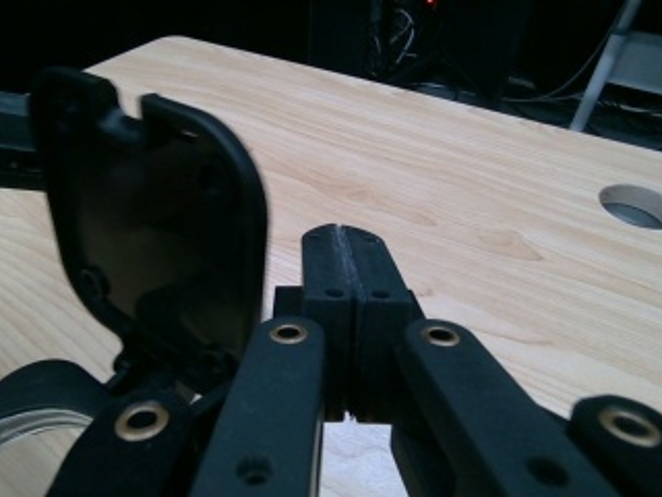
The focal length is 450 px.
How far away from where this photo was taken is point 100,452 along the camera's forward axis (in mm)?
51

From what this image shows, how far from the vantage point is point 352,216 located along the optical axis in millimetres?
312

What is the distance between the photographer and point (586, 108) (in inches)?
55.51

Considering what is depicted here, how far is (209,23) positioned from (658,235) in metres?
1.281

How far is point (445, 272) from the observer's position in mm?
274

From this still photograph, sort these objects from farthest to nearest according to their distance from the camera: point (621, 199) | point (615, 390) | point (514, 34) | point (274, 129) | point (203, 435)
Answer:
point (514, 34), point (274, 129), point (621, 199), point (615, 390), point (203, 435)

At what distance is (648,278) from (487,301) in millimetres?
99

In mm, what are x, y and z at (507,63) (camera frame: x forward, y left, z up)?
(1383, -529, 558)

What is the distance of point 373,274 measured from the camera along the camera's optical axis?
0.290 ft

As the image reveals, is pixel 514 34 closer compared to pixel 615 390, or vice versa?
pixel 615 390

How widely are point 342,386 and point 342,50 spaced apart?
1667 millimetres

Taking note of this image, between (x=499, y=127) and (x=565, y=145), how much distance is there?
0.178 feet

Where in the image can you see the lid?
(164, 218)

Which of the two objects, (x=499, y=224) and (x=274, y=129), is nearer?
(x=499, y=224)

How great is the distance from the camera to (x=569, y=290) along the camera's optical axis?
26.4cm

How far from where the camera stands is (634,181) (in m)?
0.342

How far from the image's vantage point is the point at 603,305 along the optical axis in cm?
25.7

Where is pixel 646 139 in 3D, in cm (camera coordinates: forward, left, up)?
(153.8, -103.2, 35.7)
